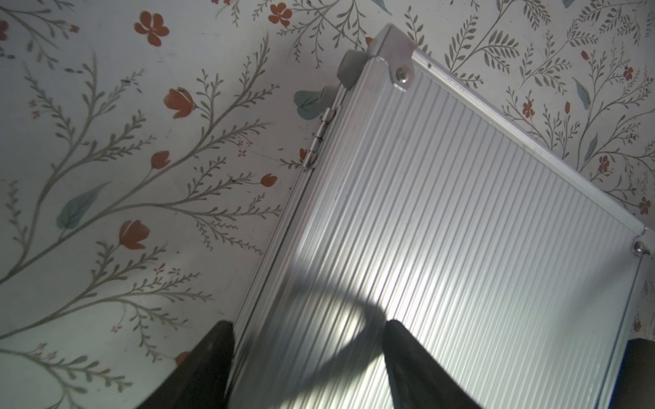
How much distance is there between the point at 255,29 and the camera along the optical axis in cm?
14.4

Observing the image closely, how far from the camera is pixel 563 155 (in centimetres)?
21.0

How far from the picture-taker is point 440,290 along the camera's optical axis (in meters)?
0.10

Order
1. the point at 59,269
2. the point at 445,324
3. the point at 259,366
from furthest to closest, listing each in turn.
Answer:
the point at 59,269
the point at 445,324
the point at 259,366

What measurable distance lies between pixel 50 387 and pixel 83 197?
98mm

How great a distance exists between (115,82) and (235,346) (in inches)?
5.77

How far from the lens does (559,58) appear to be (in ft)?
0.68

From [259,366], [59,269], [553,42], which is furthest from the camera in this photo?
[553,42]

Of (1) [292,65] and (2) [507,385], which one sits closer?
(2) [507,385]

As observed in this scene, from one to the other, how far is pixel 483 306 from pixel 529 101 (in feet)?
0.63

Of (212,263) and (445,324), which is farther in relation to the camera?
(212,263)

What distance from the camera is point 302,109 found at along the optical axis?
0.15 m

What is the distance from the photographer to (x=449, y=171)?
0.10m

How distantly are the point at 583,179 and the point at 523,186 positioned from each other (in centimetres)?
4.1

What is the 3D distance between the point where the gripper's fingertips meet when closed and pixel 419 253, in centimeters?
5.4

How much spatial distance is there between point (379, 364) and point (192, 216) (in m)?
0.12

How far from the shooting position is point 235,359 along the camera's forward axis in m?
0.09

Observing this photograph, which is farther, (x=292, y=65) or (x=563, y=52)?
(x=563, y=52)

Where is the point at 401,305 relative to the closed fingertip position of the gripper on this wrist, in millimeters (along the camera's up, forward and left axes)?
(9, 2, -36)

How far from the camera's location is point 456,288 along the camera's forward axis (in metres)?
0.10

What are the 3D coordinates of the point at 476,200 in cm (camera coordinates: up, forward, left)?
(0.1, 10.7, -7.5)

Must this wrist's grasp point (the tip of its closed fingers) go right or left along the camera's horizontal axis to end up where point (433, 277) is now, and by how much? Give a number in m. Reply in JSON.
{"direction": "right", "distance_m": 0.052}

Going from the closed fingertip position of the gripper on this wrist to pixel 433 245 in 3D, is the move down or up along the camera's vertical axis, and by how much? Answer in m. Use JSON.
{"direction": "up", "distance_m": 0.032}

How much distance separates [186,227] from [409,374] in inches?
5.15

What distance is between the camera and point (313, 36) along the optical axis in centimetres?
15.3

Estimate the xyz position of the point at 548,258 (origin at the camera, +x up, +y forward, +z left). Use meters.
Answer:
(-0.027, 0.117, -0.119)

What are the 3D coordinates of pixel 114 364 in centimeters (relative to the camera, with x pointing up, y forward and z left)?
(-8.7, 13.0, 11.4)
